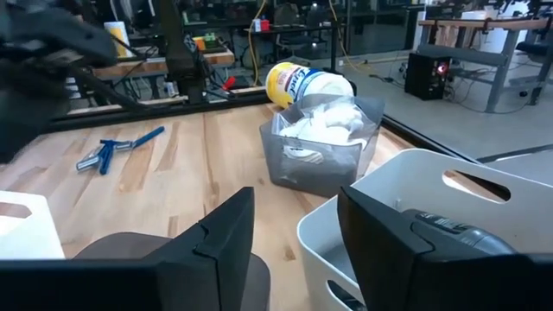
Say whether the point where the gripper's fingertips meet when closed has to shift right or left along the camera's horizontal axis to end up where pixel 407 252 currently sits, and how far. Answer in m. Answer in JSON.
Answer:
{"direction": "right", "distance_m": 0.019}

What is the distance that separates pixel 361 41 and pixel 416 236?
5.215 metres

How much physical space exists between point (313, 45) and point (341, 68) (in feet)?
2.646

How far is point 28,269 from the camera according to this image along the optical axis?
0.034 m

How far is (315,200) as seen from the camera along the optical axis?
1.205 feet

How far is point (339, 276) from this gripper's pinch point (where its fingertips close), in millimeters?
91

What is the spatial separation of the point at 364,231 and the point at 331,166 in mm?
264

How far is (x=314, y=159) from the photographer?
0.347 m

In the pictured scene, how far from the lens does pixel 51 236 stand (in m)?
0.263

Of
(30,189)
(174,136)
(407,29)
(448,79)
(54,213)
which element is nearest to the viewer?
(54,213)

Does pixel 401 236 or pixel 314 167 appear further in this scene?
pixel 314 167

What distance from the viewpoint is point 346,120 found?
45.2 cm

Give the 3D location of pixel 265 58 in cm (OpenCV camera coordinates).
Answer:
(-14.7, -152.3, 449.8)

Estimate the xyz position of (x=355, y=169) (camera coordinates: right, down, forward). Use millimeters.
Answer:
(101, 20, 351)

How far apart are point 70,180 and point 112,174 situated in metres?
0.064

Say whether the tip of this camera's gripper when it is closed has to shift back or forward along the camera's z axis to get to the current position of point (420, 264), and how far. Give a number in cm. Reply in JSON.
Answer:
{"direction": "back", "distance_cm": 5.2}

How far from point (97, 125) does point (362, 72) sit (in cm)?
486.2

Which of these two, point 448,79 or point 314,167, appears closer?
point 314,167

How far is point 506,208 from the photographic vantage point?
259 millimetres

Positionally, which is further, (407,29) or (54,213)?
(407,29)

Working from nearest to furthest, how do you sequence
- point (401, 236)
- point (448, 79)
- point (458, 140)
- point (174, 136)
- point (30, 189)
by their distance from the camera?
point (401, 236) < point (30, 189) < point (174, 136) < point (458, 140) < point (448, 79)

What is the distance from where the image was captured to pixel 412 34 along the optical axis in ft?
15.083

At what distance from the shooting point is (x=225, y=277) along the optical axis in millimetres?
65

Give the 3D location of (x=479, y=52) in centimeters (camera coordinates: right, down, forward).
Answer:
(221.5, -109.8, 302.0)

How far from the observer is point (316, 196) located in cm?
37.6

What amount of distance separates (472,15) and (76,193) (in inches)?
159.25

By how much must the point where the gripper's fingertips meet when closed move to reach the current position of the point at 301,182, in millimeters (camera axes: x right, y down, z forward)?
(25, 20, 267)
